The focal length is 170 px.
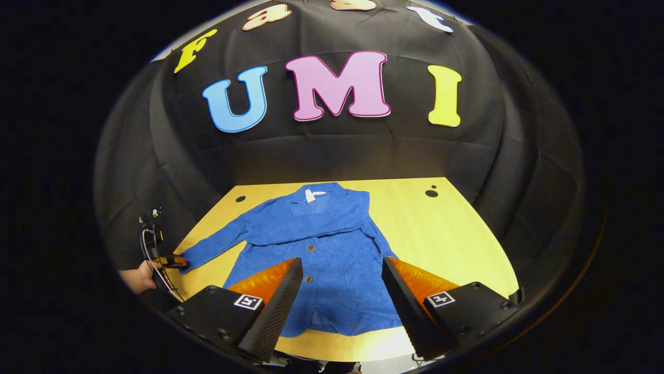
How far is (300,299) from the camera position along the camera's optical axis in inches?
10.40

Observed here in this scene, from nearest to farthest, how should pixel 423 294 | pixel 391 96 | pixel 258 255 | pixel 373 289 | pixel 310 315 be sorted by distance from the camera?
pixel 423 294
pixel 310 315
pixel 373 289
pixel 258 255
pixel 391 96

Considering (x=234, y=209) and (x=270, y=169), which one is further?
(x=270, y=169)

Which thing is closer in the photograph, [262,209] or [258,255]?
[258,255]

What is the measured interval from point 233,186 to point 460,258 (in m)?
1.052

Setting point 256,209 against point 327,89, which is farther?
point 256,209

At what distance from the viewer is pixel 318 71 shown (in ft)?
1.361

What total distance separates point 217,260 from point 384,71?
0.851m

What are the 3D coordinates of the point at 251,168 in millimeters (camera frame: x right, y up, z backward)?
(-393, 127, -723)

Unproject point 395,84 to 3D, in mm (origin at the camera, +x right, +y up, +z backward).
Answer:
(208, 407, -422)

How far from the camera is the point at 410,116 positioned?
1.628 ft

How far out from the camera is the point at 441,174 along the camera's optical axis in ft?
2.133

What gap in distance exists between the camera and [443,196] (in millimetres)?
534

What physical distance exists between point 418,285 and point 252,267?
15.54 inches

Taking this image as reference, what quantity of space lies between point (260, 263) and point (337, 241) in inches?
8.41

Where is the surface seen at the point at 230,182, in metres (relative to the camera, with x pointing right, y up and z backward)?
(-0.580, 0.060, -0.799)

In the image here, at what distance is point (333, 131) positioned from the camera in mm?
574

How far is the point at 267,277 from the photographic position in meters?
0.102

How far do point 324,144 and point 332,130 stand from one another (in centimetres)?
7.4

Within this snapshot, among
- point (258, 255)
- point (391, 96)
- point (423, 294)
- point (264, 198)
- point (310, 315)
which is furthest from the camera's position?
point (264, 198)

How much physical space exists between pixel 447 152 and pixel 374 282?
63.2cm

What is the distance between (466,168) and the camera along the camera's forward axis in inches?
23.57

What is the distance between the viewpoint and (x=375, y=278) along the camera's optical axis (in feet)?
0.985
